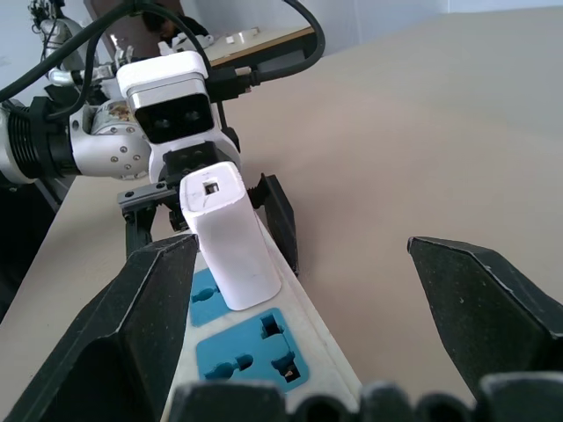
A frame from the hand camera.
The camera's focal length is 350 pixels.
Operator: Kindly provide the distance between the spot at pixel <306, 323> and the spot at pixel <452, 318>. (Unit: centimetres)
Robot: I get 6.4 centimetres.
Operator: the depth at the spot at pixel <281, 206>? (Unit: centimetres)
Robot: 21.7 centimetres.
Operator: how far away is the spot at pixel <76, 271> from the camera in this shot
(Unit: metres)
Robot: The depth is 0.285 metres.
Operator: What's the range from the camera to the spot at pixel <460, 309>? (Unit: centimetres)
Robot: The spot at pixel <460, 309> sits about 7.9 centimetres away.
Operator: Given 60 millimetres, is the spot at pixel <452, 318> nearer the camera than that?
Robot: No.
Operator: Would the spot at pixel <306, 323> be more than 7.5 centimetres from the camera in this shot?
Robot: Yes.
